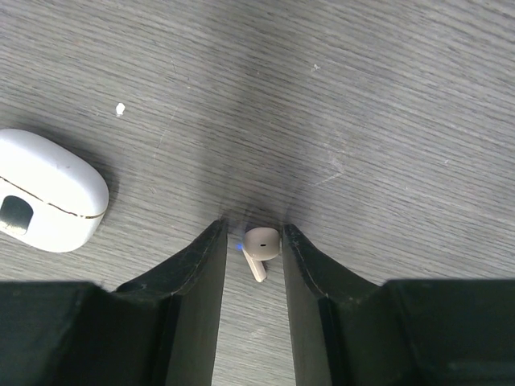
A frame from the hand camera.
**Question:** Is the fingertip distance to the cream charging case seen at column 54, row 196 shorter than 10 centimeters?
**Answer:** Yes

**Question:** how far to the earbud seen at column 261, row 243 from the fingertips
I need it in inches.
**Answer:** 0.3 inches

